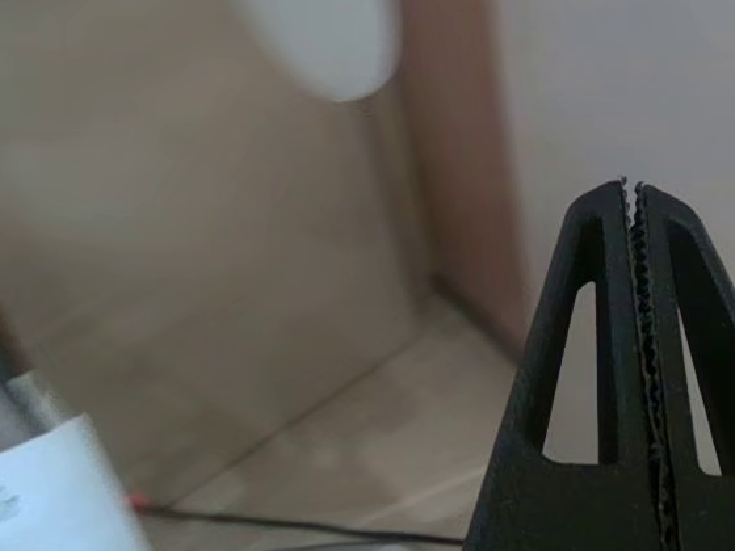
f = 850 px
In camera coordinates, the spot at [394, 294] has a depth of 114.7 cm.
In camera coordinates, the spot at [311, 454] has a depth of 111.3 cm.
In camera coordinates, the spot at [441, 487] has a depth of 102.3 cm.
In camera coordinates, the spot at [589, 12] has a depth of 51.0 cm.
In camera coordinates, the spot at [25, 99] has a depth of 77.4 cm.
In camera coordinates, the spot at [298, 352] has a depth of 110.1 cm.
